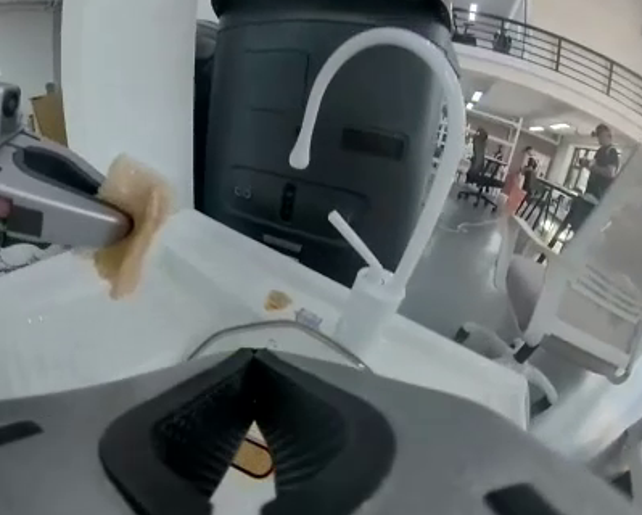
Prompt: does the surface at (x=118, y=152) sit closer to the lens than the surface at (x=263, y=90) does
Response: Yes

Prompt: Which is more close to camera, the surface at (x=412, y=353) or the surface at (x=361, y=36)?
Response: surface at (x=361, y=36)

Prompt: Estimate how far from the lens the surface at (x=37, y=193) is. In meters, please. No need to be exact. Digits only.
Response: 0.07

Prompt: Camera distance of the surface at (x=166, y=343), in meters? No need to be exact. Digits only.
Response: 0.31

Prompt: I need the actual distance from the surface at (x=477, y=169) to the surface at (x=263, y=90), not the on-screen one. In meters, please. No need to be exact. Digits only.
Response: 4.88

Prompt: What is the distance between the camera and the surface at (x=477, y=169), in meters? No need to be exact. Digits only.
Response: 4.08

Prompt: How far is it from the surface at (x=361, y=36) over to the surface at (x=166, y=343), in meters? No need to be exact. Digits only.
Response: 0.48

